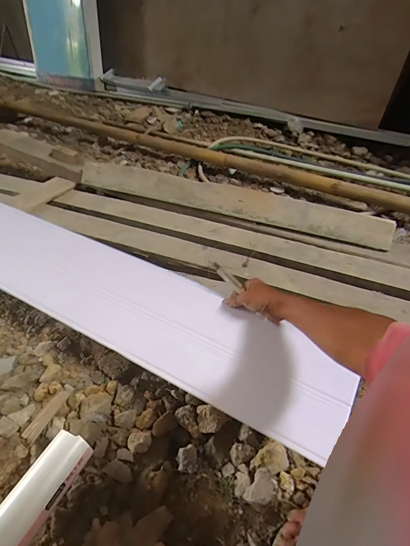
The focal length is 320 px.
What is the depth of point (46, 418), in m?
0.68
